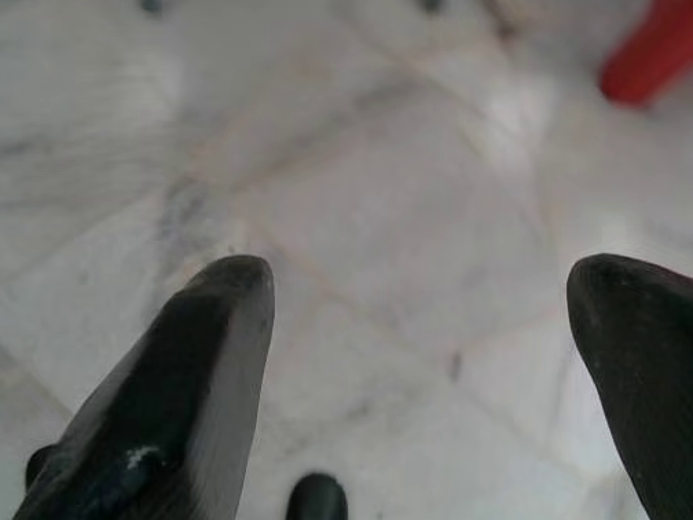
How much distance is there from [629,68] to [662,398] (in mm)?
868

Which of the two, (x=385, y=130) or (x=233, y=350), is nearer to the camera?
(x=233, y=350)

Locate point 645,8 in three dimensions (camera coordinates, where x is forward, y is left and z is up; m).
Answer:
(0.835, -0.441, 0.371)

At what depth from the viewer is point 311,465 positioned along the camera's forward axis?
25.52 inches

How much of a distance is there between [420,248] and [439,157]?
0.142 meters

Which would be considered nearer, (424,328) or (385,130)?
(424,328)

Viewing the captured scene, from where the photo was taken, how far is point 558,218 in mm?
748

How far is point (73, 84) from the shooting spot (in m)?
0.807

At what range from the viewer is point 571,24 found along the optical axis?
83.2cm

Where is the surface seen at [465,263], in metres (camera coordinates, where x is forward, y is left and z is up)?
(0.699, -0.145, -0.004)

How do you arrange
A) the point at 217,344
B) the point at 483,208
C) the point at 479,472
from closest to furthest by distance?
the point at 217,344, the point at 479,472, the point at 483,208

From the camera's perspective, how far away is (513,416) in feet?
2.123

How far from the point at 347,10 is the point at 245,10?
0.150 metres

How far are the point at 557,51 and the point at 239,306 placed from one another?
0.873 m

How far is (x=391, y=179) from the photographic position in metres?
0.743

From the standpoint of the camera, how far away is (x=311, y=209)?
0.726 meters

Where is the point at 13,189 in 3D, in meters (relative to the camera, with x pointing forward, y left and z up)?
(0.779, 0.470, 0.100)

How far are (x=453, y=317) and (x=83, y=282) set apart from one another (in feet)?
1.548

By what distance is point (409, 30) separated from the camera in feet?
2.685

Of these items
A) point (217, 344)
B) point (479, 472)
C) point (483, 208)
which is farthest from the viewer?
point (483, 208)

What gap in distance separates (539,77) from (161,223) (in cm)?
57.1

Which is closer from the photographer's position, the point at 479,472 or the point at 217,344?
the point at 217,344

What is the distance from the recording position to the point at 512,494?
0.632 m
